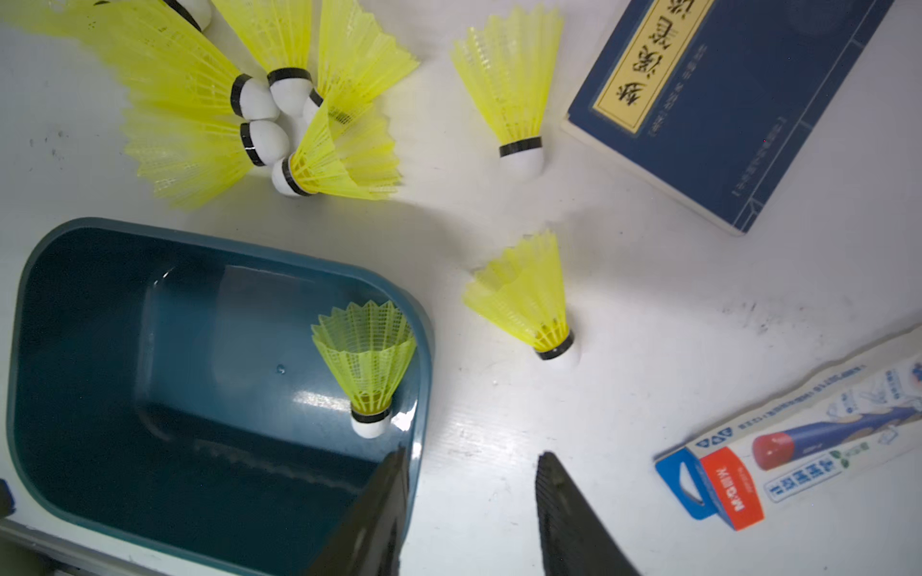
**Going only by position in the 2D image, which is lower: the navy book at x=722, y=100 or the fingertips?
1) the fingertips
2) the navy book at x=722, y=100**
1

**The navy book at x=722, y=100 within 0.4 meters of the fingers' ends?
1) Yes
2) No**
1

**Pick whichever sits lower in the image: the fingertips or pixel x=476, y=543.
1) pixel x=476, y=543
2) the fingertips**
1

